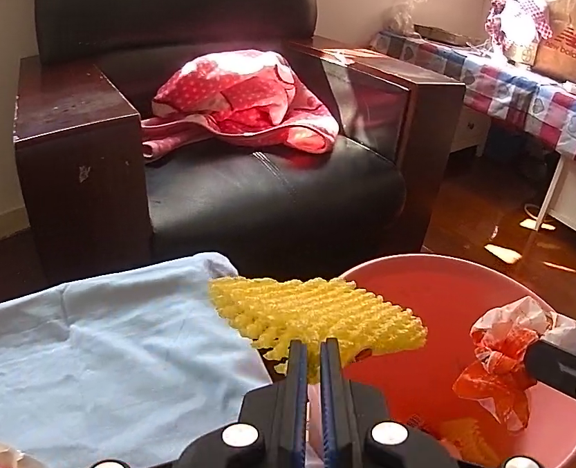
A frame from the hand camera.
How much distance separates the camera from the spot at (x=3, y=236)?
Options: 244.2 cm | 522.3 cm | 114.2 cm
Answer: 114.2 cm
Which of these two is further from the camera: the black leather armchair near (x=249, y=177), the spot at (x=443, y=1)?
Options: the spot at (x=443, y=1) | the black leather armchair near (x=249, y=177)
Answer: the spot at (x=443, y=1)
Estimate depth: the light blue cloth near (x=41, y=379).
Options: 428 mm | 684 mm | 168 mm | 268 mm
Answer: 268 mm
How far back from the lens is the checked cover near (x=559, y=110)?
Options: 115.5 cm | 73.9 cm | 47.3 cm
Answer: 115.5 cm
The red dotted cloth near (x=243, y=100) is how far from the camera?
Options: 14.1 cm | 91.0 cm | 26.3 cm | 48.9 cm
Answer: 91.0 cm
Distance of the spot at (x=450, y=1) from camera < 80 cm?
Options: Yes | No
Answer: No
